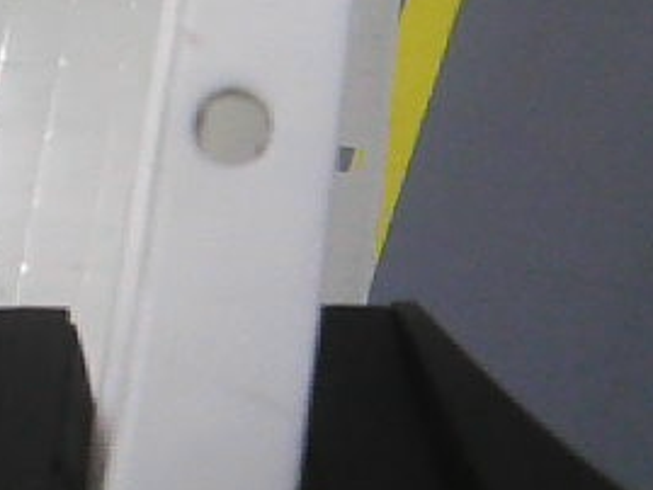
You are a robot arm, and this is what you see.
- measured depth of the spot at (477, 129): 1.3 metres
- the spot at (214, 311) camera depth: 0.1 metres
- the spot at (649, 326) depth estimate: 1.2 metres
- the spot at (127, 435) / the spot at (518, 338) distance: 1.1 metres
